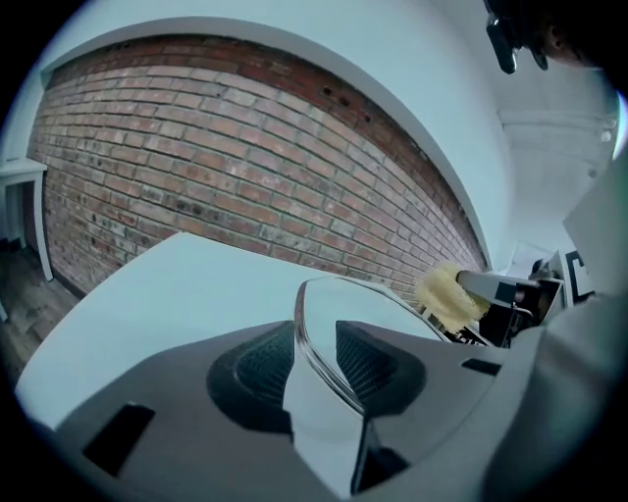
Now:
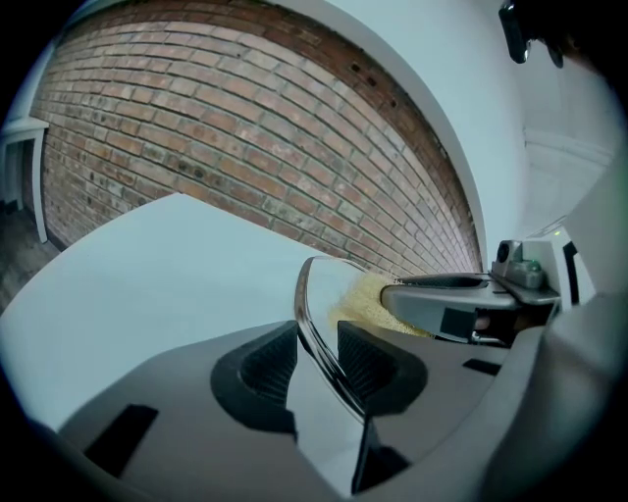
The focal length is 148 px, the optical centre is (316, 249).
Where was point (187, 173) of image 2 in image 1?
[186, 211]
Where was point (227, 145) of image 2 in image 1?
[220, 182]
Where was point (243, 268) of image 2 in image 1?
[249, 296]
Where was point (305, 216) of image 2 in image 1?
[301, 238]
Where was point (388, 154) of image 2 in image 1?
[370, 168]
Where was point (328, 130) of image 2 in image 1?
[310, 156]
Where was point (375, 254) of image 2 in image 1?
[373, 264]
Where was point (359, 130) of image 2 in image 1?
[339, 151]
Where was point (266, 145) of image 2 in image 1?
[256, 178]
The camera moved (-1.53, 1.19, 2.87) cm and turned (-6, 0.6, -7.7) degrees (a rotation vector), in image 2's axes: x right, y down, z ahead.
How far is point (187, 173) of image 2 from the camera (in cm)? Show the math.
Match in image 1: (186, 211)
Lens distortion: too large to triangulate
Depth by eye ≈ 34.5 cm
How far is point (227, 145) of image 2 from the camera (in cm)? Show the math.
Match in image 1: (220, 182)
Lens distortion: too large to triangulate
Depth by eye ≈ 34.7 cm
